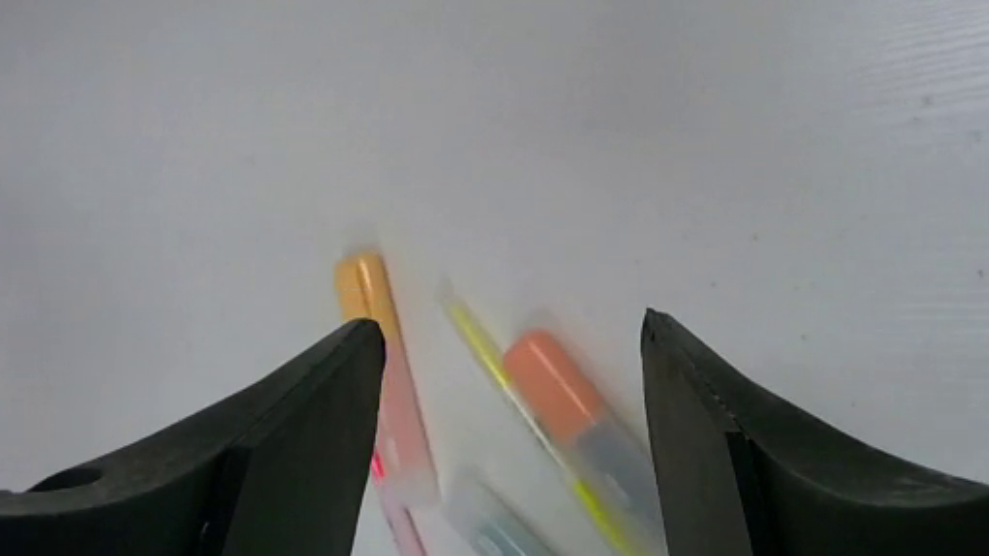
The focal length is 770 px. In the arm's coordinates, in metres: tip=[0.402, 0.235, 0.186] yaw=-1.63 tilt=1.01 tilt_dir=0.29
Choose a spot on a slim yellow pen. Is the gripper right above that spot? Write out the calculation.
Slim yellow pen: pixel (622, 537)
Spot straight below the gripper: (726, 301)
Offset right in the picture ~ -0.044 m
Offset up in the picture ~ -0.095 m
Picture right, in the arm's axes = (cos(yaw), sin(yaw)) = (cos(-1.63), sin(-1.63)) = (-0.059, -0.998)
Picture up, in the arm's axes = (-sin(yaw), cos(yaw)) = (0.998, -0.059)
Move = offset right * picture right + offset up * picture up = -0.044 * (-0.059, -0.998) + (-0.095) * (0.998, -0.059) = (-0.092, 0.050) m
Target = tip + move = (0.402, 0.235) + (-0.092, 0.050) = (0.310, 0.285) m
Distance to move = sqrt((-0.092)**2 + 0.050**2) = 0.105 m
Lined up (within 0.02 m)? 0.105 >= 0.02, so no
